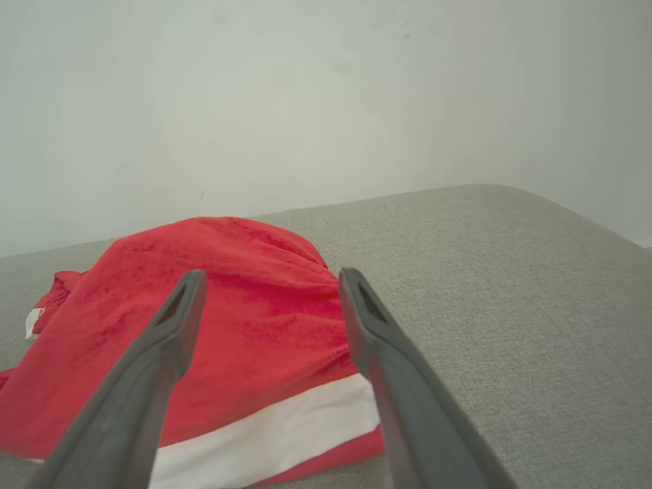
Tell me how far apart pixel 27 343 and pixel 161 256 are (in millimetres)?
172

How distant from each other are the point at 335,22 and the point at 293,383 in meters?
0.553

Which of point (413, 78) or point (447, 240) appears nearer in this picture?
point (447, 240)

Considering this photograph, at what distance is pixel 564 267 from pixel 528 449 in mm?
187

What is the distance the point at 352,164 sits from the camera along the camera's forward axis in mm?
629

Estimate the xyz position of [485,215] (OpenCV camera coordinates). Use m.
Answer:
(0.180, -0.032, 0.405)

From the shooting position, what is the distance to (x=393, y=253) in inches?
13.21

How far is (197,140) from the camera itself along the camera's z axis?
57.5 centimetres

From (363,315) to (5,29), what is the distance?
726 mm

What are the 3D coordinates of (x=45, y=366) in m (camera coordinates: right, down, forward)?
(-0.168, 0.073, 0.173)

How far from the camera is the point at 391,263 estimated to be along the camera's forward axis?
32.0cm

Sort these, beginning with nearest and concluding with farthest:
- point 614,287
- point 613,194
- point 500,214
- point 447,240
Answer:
1. point 614,287
2. point 447,240
3. point 500,214
4. point 613,194

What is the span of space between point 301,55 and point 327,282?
1.520 feet

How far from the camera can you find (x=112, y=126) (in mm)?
544

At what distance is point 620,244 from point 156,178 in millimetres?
653

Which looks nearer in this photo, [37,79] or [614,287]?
[614,287]

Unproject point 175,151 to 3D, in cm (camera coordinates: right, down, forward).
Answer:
(-26.7, -16.6, 57.6)

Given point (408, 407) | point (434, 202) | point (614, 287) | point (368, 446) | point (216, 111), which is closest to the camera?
point (408, 407)

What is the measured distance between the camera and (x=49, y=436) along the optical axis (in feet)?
0.514

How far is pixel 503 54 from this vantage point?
1.939ft

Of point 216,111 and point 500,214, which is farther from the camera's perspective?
point 216,111

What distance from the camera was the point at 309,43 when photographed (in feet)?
1.783

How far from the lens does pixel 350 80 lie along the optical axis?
574mm
